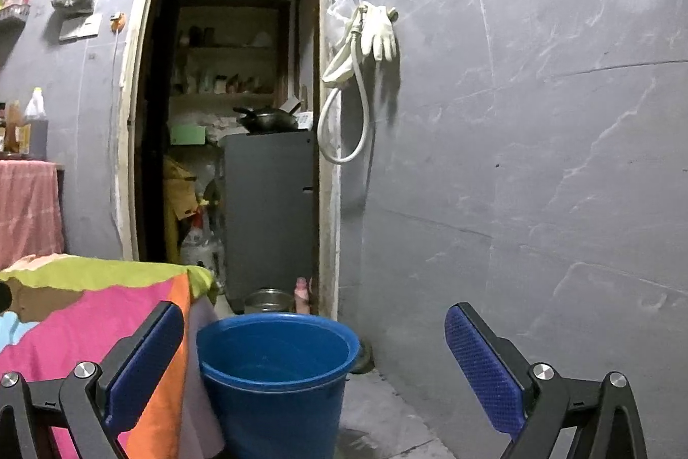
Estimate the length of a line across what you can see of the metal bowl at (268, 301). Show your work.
Physical span ≈ 22.0 cm
Edges: (244, 301), (293, 300)
Span in the image = sqrt((293 - 244)^2 + (301 - 300)^2) = 49 px
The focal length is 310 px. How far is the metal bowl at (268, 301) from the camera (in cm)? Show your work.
Depth = focal length * physical span / span in the image = 310 * 22.0 / 49 = 139.2 cm
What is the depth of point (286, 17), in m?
2.10
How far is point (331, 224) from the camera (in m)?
1.11
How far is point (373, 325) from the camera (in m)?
1.05
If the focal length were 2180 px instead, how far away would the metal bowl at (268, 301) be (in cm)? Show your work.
Depth = focal length * physical span / span in the image = 2180 * 22.0 / 49 = 978.8 cm
